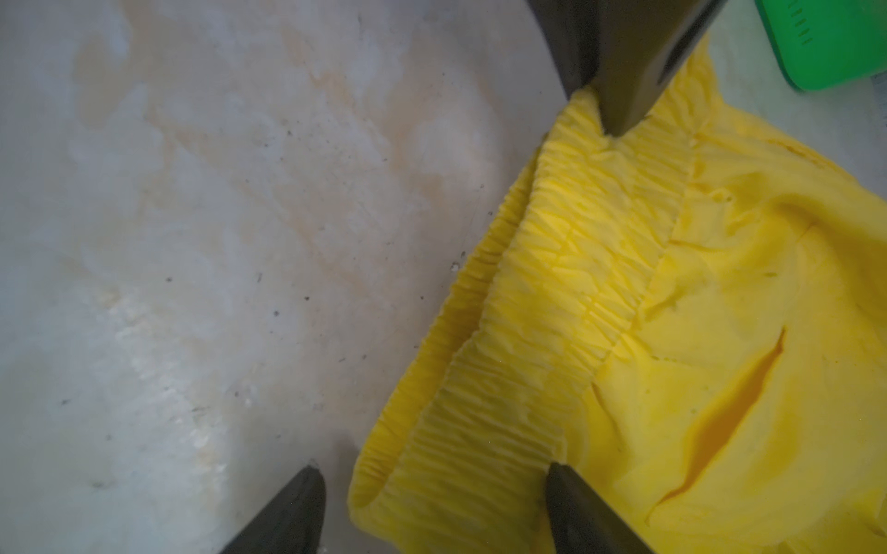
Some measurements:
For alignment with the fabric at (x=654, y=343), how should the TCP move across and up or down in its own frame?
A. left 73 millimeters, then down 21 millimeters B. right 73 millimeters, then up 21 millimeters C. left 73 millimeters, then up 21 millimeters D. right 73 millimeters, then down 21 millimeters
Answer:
B
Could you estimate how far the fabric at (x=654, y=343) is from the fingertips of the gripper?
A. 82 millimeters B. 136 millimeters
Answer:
A
